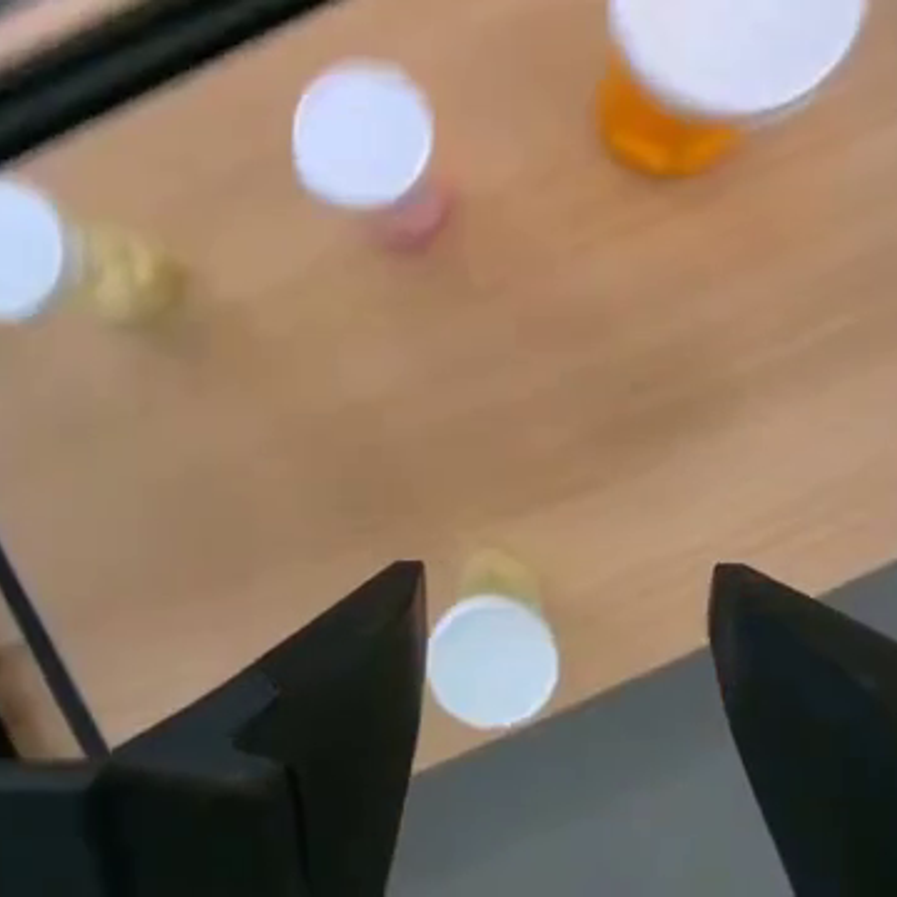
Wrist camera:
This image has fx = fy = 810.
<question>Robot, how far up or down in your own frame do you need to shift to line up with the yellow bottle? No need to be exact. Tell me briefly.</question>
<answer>About 4 cm down.</answer>
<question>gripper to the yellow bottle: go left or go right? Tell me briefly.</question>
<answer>Left, judging by the image.</answer>
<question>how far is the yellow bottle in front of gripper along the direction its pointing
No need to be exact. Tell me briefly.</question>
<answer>Roughly 4 cm ahead of the tips.</answer>
